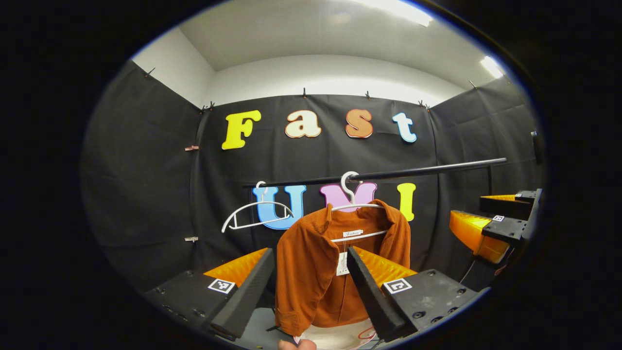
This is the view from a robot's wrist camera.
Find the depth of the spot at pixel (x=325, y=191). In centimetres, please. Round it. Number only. 91
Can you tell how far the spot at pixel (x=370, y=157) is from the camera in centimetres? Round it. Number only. 95
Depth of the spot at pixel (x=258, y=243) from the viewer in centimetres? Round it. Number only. 88
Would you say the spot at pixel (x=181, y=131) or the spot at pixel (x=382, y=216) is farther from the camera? spot at pixel (x=181, y=131)
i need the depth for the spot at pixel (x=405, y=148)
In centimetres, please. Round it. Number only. 95
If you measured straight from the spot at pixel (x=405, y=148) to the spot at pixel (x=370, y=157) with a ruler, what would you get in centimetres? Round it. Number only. 31
